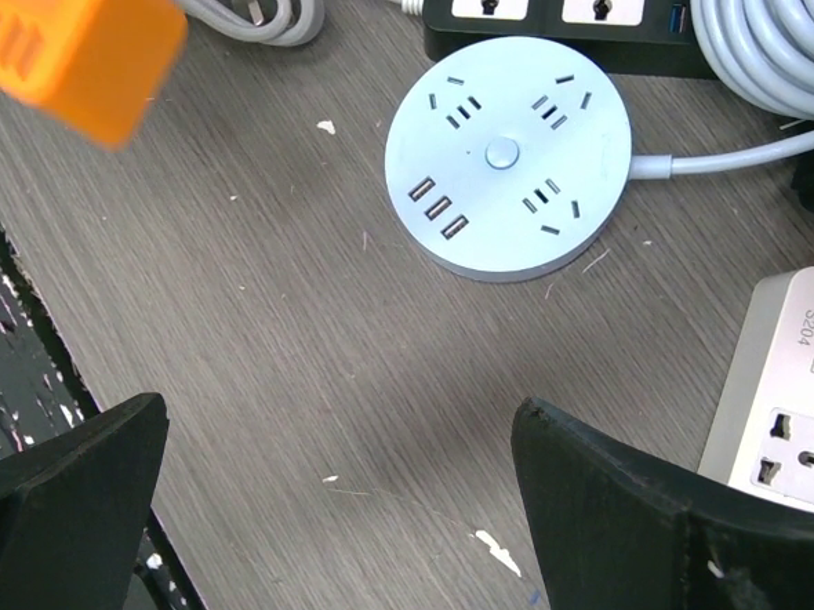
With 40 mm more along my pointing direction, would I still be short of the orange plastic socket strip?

yep

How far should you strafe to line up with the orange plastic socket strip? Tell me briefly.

Probably 69 mm to the left.

